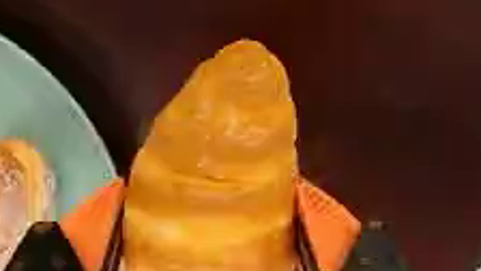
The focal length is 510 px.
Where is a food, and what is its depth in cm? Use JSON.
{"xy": [215, 170], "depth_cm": 16.3}
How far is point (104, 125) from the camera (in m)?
0.295
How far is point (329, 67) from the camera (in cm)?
26.2
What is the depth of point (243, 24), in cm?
26.2
